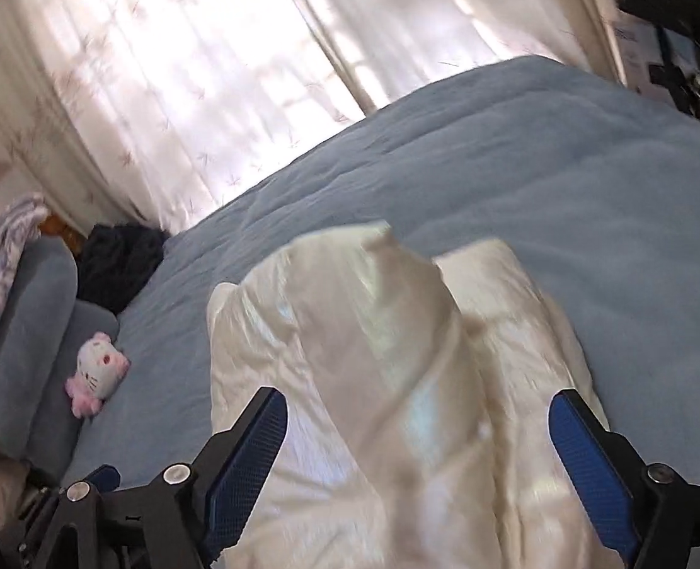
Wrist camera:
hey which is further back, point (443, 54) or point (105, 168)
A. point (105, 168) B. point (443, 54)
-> A
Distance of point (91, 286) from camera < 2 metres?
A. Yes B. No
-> A
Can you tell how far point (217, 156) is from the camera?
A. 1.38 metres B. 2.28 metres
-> A
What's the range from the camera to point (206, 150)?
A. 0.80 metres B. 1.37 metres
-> B
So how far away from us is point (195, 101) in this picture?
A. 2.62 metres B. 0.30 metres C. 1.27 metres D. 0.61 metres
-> C
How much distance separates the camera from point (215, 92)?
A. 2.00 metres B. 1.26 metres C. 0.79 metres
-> B
